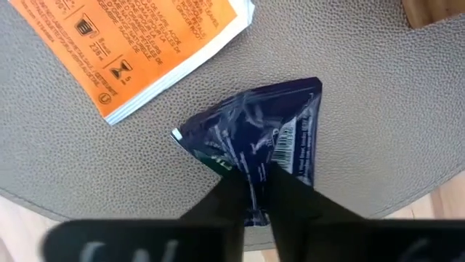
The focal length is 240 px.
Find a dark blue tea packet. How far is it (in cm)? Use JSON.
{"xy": [254, 131], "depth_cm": 8.3}
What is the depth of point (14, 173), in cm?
9.2
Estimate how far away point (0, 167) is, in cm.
9.1
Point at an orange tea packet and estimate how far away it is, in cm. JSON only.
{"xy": [129, 44], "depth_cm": 8.5}
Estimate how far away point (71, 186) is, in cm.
9.4
